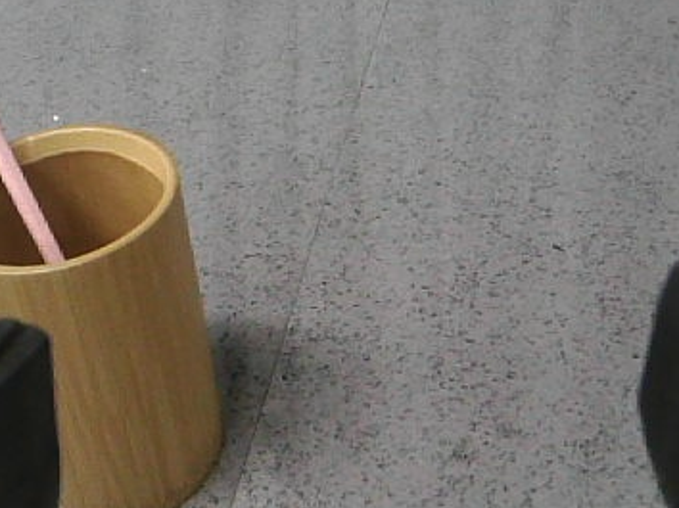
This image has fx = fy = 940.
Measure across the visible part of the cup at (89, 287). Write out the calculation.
True size: about 14.9 cm
Endpoints: (26, 136), (180, 502)
Apparent size = sqrt((180 - 26)^2 + (502 - 136)^2) = 397 px
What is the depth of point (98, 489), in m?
0.342
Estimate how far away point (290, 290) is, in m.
0.460
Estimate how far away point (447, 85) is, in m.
0.611
